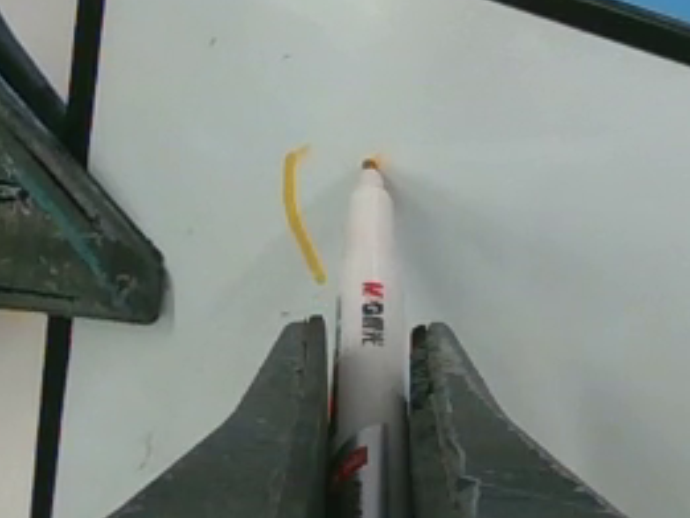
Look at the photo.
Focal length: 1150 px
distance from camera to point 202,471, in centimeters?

9.5 centimeters.

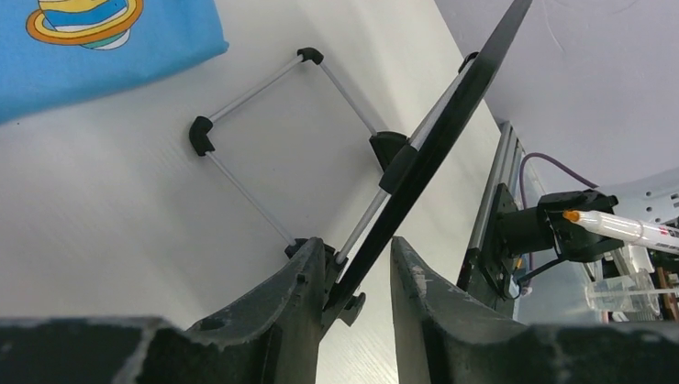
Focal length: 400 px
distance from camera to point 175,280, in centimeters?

21.9 centimeters.

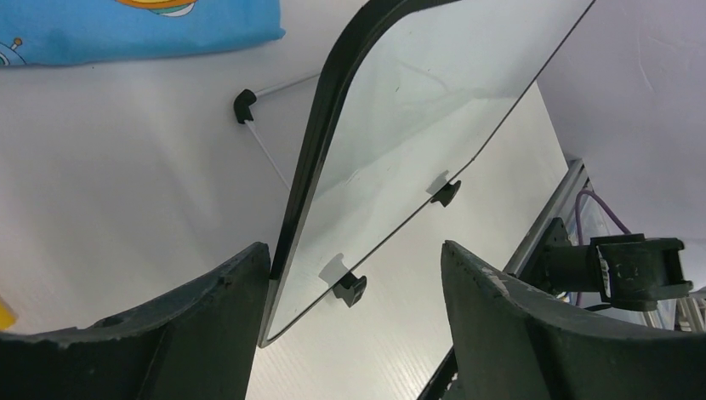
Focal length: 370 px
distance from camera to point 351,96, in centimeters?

9.3 centimeters.

